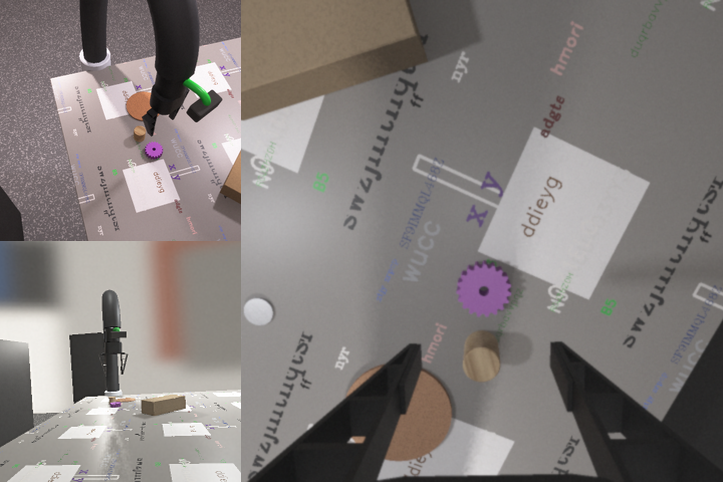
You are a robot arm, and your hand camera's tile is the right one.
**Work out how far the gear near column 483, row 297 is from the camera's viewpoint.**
25.6 cm

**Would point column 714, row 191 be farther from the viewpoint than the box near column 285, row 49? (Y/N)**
Y

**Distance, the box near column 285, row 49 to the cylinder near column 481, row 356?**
24.1 cm

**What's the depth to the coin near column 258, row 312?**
26.9 cm

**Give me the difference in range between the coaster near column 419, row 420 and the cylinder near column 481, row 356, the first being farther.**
3.9 cm

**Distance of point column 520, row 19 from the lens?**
23.5 cm

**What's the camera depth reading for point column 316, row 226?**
25.9 cm

